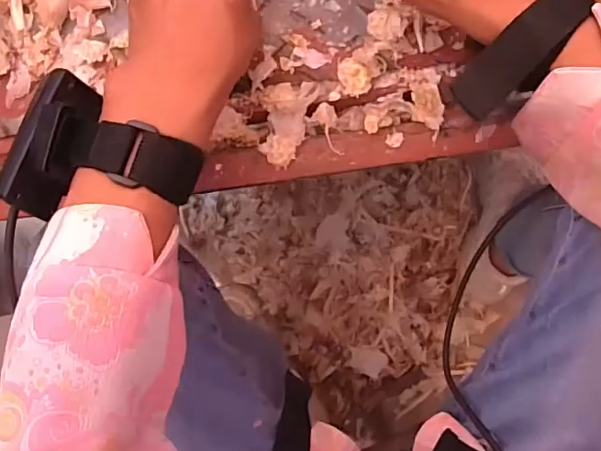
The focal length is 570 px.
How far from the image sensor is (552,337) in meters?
0.332

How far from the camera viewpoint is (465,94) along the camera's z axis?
0.805ft

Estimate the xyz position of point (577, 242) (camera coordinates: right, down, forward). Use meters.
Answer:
(0.171, 0.014, 0.321)

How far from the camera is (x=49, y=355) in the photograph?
211 millimetres

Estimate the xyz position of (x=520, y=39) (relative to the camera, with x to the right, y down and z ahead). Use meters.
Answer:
(0.096, -0.079, 0.223)

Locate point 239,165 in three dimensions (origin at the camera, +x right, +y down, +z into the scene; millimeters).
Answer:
(-37, -36, 345)

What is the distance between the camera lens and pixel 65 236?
22.3 cm

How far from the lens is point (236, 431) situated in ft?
1.307

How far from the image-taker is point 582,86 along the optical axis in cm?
22.4

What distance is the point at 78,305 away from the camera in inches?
8.56

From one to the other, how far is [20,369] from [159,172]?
0.104 meters

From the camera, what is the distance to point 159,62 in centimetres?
24.0

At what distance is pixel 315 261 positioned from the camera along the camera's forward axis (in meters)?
0.696
